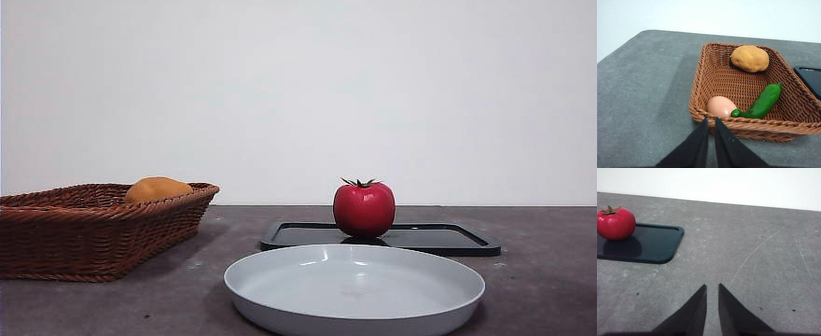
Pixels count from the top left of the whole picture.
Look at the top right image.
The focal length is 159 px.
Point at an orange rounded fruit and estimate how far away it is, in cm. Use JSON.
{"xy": [749, 59], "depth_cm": 37.5}
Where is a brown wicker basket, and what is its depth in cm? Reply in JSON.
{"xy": [701, 80], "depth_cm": 27.5}
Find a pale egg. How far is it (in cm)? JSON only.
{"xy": [720, 106], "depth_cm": 24.4}
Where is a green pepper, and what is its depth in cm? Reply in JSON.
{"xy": [761, 103], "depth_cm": 27.3}
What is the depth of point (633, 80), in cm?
36.6
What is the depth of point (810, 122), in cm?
23.2
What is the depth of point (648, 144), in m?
0.23
